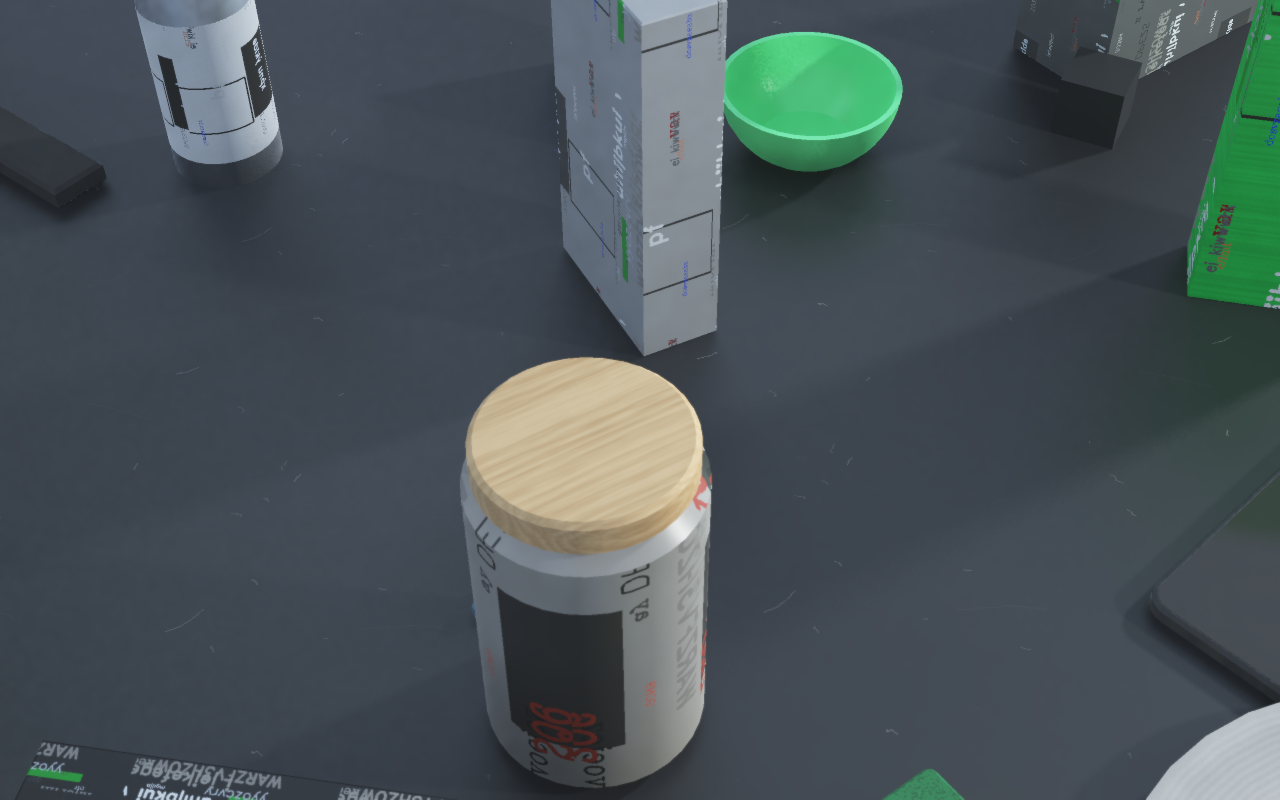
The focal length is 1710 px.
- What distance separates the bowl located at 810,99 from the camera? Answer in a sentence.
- It's 89 centimetres away.
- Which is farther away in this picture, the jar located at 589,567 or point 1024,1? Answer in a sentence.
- The more distant is point 1024,1.
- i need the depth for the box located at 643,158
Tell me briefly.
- Estimated at 69 centimetres.
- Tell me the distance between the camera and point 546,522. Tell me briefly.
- Close to 51 centimetres.
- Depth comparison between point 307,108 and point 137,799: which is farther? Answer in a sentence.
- That's point 307,108.
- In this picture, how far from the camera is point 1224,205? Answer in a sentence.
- Its depth is about 76 centimetres.
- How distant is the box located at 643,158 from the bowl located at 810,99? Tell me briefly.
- 23 centimetres or so.
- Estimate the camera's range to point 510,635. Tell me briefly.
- Approximately 56 centimetres.
